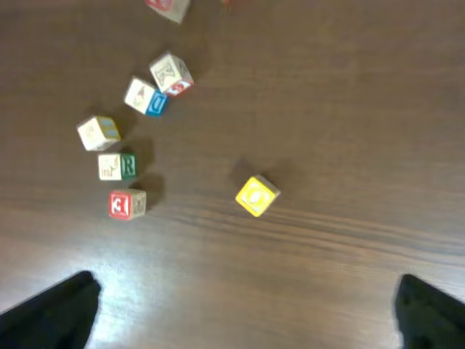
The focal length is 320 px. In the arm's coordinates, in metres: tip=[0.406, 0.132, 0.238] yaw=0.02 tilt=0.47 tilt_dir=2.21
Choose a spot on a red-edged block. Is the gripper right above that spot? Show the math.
Red-edged block: at (126, 200)
Spot straight below the gripper: (311, 195)
Error right in the image ≈ -0.205 m
Error up in the image ≈ -0.010 m
Image right, in the arm's axes = (cos(yaw), sin(yaw)) = (cos(0.02), sin(0.02)) = (1.000, 0.020)
Image up, in the arm's axes = (-sin(yaw), cos(yaw)) = (-0.020, 1.000)
Move = error right × image right + error up × image up = -0.205 × (1.000, 0.020) + (-0.010) × (-0.020, 1.000) = (-0.205, -0.014) m
Target = tip + move = (0.406, 0.132) + (-0.205, -0.014) = (0.201, 0.118) m
Distance to move = √((-0.205)² + (-0.014)²) = 0.205 m
Lined up (within 0.02 m)? 0.205 ≥ 0.02, so no
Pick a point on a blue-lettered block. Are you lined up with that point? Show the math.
Blue-lettered block: at (145, 98)
Spot straight below the gripper: (311, 195)
Error right in the image ≈ -0.176 m
Error up in the image ≈ 0.103 m
Image right, in the arm's axes = (cos(yaw), sin(yaw)) = (cos(0.02), sin(0.02)) = (1.000, 0.020)
Image up, in the arm's axes = (-sin(yaw), cos(yaw)) = (-0.020, 1.000)
Move = error right × image right + error up × image up = -0.176 × (1.000, 0.020) + 0.103 × (-0.020, 1.000) = (-0.178, 0.099) m
Target = tip + move = (0.406, 0.132) + (-0.178, 0.099) = (0.228, 0.231) m
Distance to move = √((-0.178)² + 0.099²) = 0.204 m
Lined up (within 0.02 m)? 0.204 ≥ 0.02, so no
